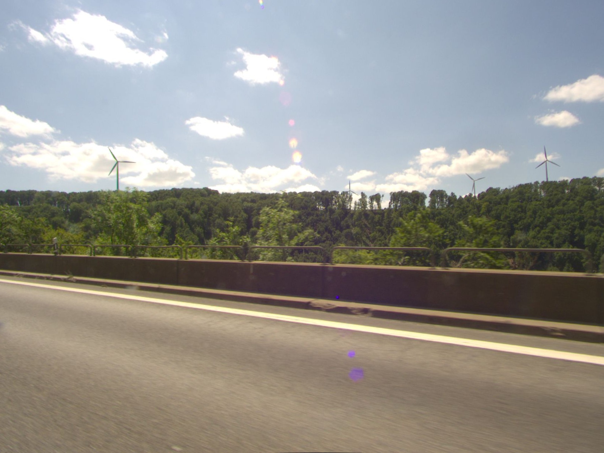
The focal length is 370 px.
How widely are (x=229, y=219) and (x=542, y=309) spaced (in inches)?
751

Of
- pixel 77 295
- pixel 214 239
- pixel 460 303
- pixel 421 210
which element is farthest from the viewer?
pixel 214 239

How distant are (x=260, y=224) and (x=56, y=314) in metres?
8.54

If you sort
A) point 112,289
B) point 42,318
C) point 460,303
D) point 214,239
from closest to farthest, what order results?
1. point 460,303
2. point 42,318
3. point 112,289
4. point 214,239

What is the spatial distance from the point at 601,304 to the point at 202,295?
8.17 metres

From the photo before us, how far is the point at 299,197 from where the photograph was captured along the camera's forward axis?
49.2 feet

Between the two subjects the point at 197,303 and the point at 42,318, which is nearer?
the point at 42,318

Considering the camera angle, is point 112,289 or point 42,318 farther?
point 112,289

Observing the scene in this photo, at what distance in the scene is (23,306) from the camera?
841cm

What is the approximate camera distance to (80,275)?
46.0 ft

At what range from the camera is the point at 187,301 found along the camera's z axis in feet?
29.4

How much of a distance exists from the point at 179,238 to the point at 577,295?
2225cm

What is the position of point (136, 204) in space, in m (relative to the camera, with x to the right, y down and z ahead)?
(-10.15, -1.31, 23.25)

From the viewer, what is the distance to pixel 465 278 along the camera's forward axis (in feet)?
21.7

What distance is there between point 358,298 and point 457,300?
2.00m

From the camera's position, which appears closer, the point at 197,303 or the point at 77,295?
the point at 197,303

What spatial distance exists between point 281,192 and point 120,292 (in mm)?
7293

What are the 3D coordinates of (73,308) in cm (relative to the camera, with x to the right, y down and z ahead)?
(-493, 172, 821)

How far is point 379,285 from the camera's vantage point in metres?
7.50

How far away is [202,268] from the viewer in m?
10.5

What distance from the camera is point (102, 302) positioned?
353 inches

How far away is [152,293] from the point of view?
396 inches

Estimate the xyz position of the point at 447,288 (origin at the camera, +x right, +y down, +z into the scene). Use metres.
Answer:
(2.71, 1.11, 6.76)
